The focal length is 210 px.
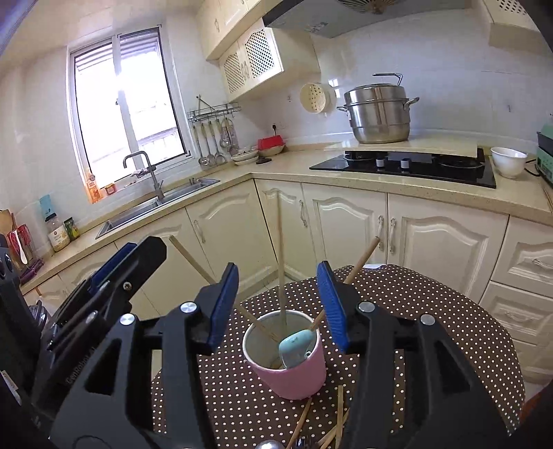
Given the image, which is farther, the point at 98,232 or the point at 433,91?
the point at 98,232

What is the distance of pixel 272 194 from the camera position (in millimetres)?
1125

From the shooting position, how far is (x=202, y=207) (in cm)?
106.0

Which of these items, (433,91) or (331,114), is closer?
(433,91)

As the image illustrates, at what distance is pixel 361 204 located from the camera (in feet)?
2.297

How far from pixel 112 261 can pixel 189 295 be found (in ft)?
3.550

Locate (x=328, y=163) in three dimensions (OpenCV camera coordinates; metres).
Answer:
(0.233, -0.231, 0.933)

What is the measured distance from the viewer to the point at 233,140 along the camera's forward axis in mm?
1635

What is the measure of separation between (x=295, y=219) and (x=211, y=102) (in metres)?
1.171

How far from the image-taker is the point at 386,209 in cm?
61.9

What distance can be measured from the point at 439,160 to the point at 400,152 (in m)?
0.180

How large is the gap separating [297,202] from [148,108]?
136.3cm

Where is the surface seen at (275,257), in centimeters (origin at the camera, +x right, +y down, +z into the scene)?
(-1.4, 29.7, 142.5)

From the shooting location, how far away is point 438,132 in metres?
0.766

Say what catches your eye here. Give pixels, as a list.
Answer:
- light blue spoon [294,347]

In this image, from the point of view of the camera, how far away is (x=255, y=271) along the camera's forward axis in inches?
53.11

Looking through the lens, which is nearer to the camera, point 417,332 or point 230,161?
point 417,332

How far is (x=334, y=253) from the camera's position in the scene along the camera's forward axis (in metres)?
0.929
